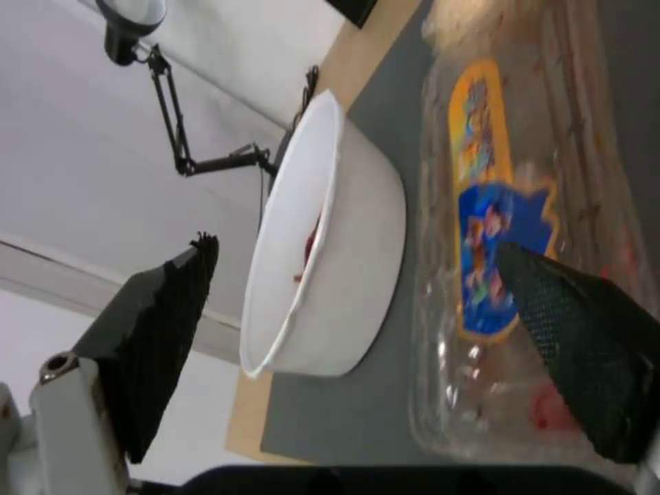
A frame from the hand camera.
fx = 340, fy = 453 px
the point at (487, 80) further than 50 cm from cam
Answer: no
Can you tell how far the point at (561, 177) is from the camera?
Answer: Approximately 18.7 cm.
What is the direct line distance between the point at (233, 350) and the point at (487, 80)?
Answer: ~92.4 cm
Compute the depth of the point at (486, 251) in camera coordinates.
Answer: Maybe 19.5 cm.
Which is nearer in depth, the point at (64, 385) or the point at (233, 350)?
Answer: Going with the point at (64, 385).
Between the point at (64, 385) and the point at (561, 177), how far is it?
Answer: 22.4 cm or so.
How far apart are the point at (486, 251) and the point at (492, 381) in real space, point to point?
Answer: Around 5.5 cm, point to point.
